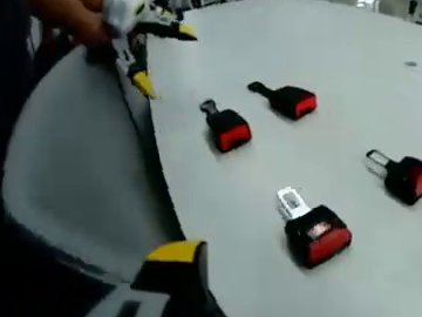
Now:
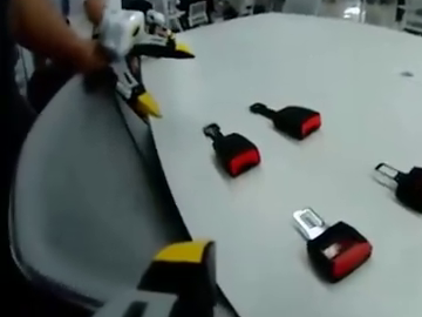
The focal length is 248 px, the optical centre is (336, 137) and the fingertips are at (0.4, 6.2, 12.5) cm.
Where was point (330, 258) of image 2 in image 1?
[308, 242]
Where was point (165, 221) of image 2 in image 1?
[155, 196]
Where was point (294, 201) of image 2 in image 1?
[281, 180]
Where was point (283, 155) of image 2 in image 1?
[275, 134]
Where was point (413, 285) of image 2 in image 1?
[395, 278]
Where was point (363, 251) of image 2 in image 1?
[342, 238]
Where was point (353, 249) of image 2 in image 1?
[332, 235]
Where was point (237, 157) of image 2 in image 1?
[228, 133]
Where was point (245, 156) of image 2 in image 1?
[236, 132]
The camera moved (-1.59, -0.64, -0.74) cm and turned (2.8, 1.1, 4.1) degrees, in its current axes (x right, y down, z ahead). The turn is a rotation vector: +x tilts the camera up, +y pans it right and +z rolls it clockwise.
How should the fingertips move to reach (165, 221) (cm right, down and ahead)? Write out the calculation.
In image 1: (155, 196)
Lens distortion: too large to triangulate
Estimated depth ≈ 25.1 cm
Right of the camera ≈ -22.0 cm
Down from the camera ≈ 10.8 cm
Offset = (right, down, depth) − fingertips = (-22.0, 10.8, 25.1) − (0.4, 6.2, 12.5) = (-22.4, 4.6, 12.6) cm
Between the fingers? no
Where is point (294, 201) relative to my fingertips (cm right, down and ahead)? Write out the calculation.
In image 1: (281, 180)
Lens distortion: small
Corrected for the turn = (281, 180) rotated by (-2.8, -1.1, -4.1) degrees = (279, 197)
Disparity in x = 279 − 294 = -15 px
Pixels from centre = 279 − 336 = -57 px
Depth = (focal length × move right − pixels from centre × move ahead) ÷ disparity = (248 × (-1.59) − (-57) × (-0.74)) ÷ (-15) = (-394.32 − 42.18) ÷ (-15) = -436.5 ÷ (-15) = 29.1 cm
Right of the camera ≈ -5.1 cm
Down from the camera ≈ 7.7 cm
Offset = (right, down, depth) − fingertips = (-5.1, 7.7, 29.1) − (0.4, 6.2, 12.5) = (-5.5, 1.5, 16.6) cm
Between the fingers? no
